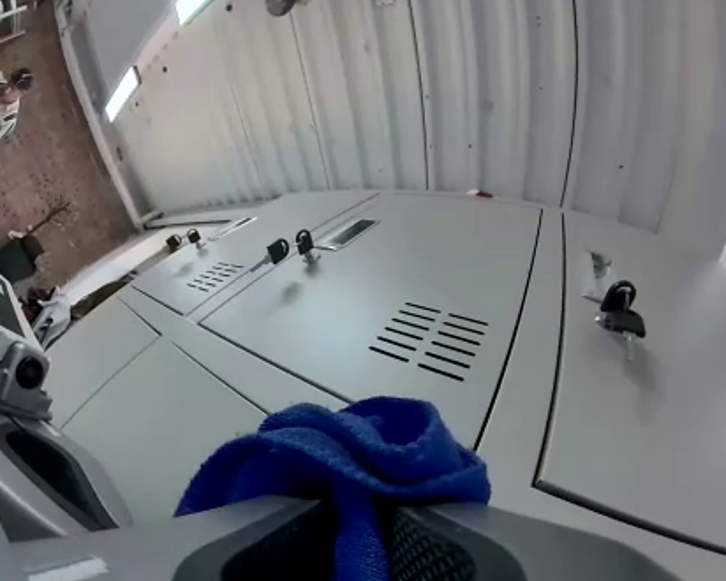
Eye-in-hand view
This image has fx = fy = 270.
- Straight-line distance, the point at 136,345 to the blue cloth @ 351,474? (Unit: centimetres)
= 28.3
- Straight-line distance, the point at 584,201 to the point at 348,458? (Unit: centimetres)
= 160.8
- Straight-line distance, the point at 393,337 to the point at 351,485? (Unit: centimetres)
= 11.6
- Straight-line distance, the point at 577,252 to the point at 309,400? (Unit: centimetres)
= 30.6
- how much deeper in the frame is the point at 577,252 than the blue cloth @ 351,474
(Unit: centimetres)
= 17.9
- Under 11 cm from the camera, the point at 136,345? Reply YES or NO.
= NO
